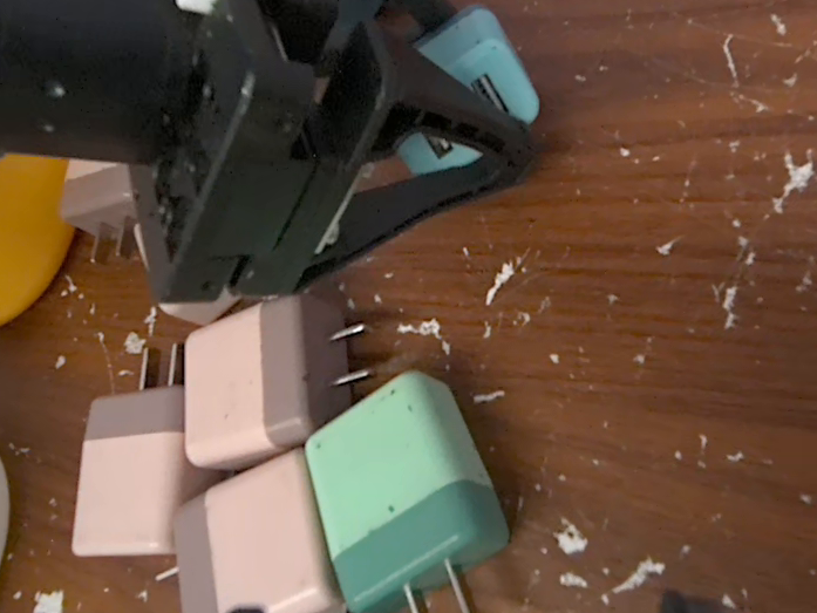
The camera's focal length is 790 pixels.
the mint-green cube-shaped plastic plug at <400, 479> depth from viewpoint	209 millimetres
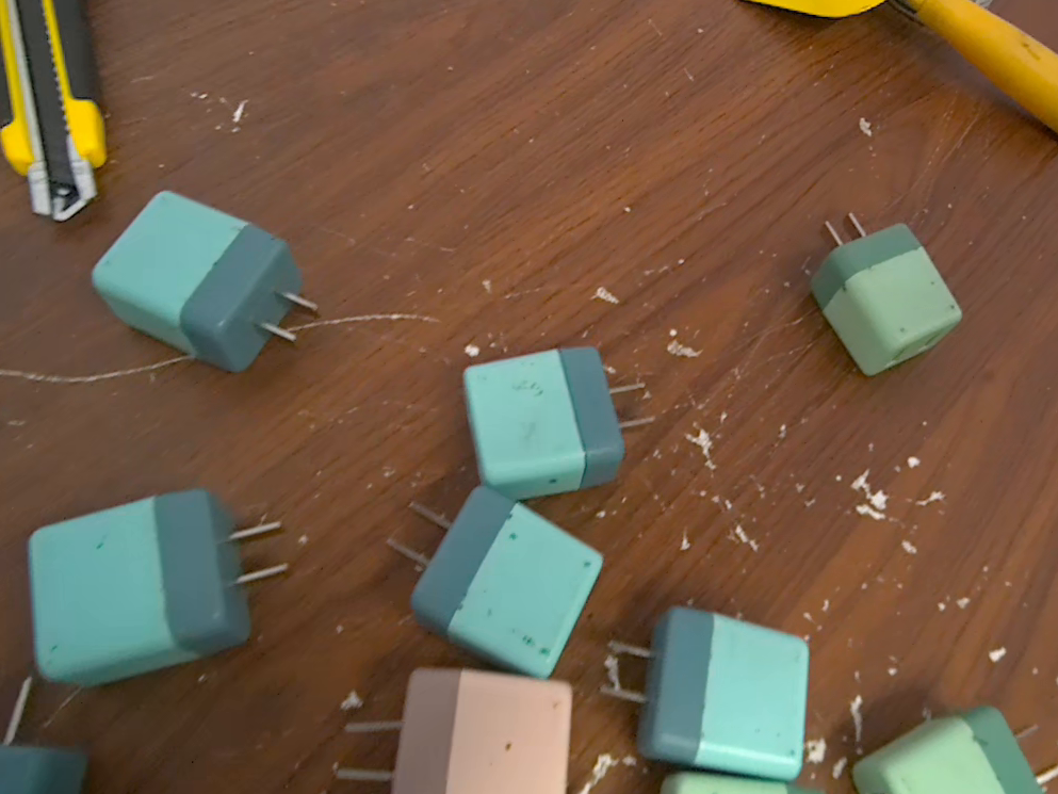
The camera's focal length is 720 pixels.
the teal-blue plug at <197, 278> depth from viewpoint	226 millimetres
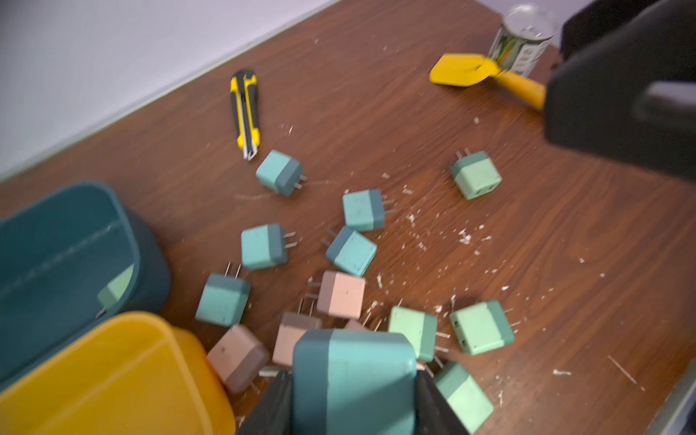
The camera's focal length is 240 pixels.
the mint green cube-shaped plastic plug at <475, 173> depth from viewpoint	302 millimetres
